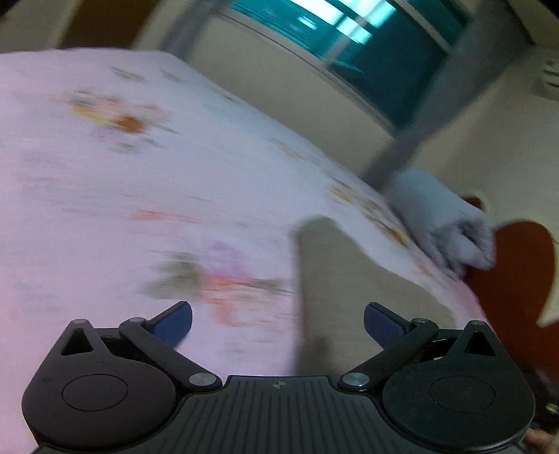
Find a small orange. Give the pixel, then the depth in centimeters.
No small orange in view, so I can't say.
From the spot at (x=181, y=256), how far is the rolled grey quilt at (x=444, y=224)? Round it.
around 105 cm
